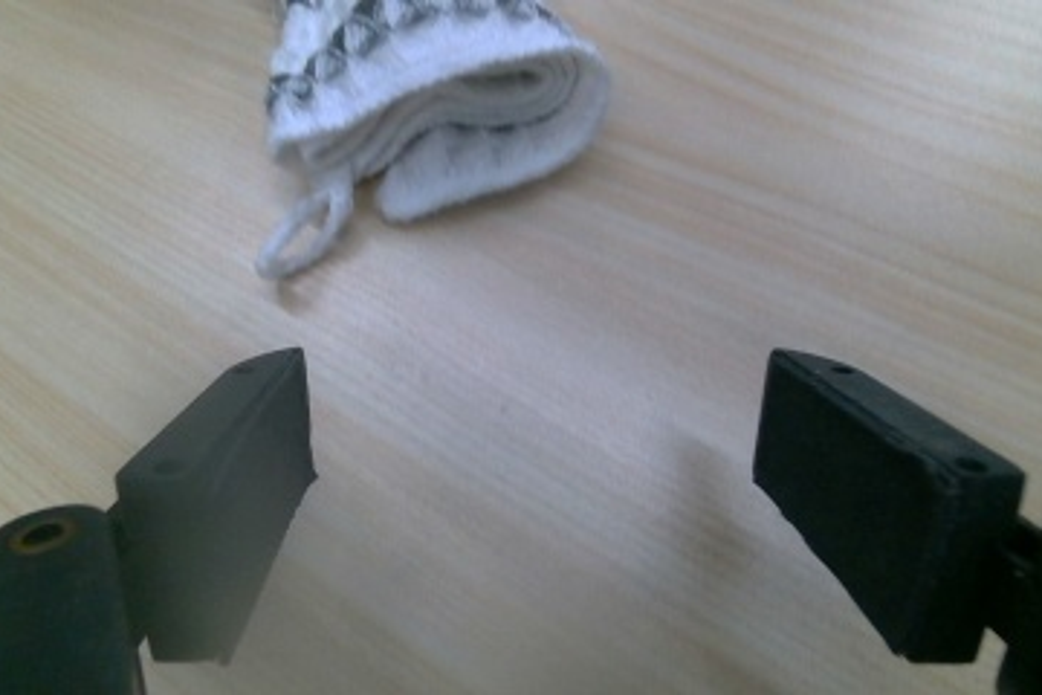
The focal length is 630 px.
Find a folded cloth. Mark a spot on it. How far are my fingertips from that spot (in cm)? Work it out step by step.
Where the fingertips would meet: at (529, 383), depth ≈ 11.2 cm
Folded cloth: at (447, 88), depth ≈ 13.3 cm
Forward = object depth − fingertip depth = 13.3 − 11.2 = 2.1 cm
Right of the fingertips ≈ -1.6 cm
Down from the fingertips ≈ -6.1 cm
Distance = √(forward² + right² + down²) = √(2.1² + (-1.6)² + (-6.1)²) = 6.6 cm
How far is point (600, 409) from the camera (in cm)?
12.5
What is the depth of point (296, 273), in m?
0.142
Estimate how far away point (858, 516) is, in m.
0.074
